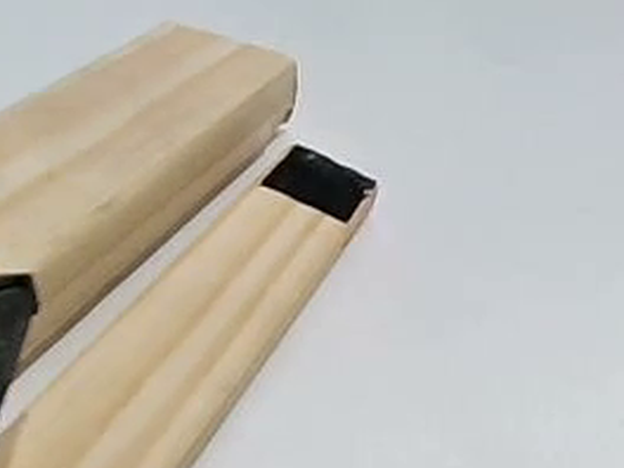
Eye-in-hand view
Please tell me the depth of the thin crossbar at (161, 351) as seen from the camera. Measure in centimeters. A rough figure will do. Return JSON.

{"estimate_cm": 13}

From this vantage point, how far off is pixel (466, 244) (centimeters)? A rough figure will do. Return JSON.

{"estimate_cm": 18}

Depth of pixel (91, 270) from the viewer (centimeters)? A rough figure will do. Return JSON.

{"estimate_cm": 14}

